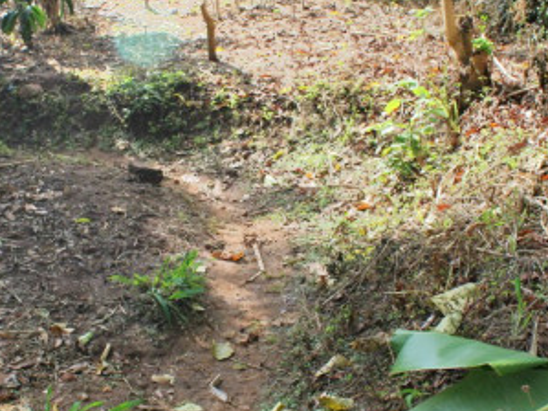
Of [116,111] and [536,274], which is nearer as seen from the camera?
[536,274]

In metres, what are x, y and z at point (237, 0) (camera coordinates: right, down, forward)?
(-0.44, -2.42, 8.80)

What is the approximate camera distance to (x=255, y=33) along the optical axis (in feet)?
25.9

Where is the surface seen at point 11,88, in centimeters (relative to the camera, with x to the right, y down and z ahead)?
(-214, -95, 604)

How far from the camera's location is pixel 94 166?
5.05 metres

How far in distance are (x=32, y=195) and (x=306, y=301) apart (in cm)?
178

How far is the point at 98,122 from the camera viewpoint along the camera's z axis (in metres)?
6.02

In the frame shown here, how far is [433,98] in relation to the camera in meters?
4.88

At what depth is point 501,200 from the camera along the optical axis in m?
3.61

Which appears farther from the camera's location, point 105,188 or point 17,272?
point 105,188

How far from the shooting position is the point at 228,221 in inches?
187

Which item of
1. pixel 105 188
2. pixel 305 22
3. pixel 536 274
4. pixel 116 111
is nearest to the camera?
pixel 536 274

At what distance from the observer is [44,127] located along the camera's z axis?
589 cm

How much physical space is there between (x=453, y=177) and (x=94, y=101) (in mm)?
3209

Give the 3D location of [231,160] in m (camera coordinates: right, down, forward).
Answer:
(-0.32, -0.34, 5.67)

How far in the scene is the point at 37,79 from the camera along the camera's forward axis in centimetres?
623

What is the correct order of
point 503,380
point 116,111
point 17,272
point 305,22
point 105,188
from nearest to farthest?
point 503,380, point 17,272, point 105,188, point 116,111, point 305,22

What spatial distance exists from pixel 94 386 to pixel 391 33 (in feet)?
17.9

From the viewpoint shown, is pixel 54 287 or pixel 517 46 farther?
pixel 517 46

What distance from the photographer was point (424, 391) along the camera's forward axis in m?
2.72

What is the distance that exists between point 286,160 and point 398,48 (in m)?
2.03

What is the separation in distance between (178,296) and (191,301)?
0.15m

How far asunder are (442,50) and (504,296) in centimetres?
366
